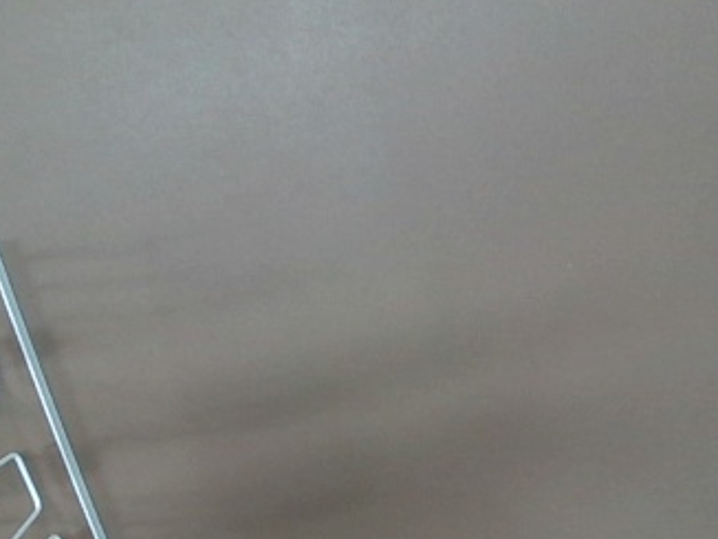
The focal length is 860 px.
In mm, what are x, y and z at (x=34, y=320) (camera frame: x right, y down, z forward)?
(-216, 34, 566)

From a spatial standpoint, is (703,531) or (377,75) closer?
(377,75)

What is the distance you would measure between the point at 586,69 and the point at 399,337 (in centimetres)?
21.3

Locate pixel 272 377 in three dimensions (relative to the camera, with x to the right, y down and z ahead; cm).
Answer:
(-5.9, 7.4, 57.6)

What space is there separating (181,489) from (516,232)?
0.289 m

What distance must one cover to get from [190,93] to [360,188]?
12.3cm

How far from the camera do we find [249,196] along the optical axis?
0.562 meters

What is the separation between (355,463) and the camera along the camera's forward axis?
23.04 inches

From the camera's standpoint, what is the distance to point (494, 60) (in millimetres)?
559

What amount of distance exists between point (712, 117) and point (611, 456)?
0.240m

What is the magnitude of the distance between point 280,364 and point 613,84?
11.25 inches

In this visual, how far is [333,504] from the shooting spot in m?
0.588

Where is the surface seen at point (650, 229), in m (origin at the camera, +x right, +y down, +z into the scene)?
(0.196, -0.026, 0.575)

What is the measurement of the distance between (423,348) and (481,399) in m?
0.054

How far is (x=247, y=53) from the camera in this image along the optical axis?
21.75 inches

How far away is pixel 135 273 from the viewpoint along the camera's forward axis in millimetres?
566

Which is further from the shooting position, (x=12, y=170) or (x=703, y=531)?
(x=703, y=531)

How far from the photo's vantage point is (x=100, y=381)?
0.573m

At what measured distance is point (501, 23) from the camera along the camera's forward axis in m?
0.556

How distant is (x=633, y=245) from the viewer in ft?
1.888
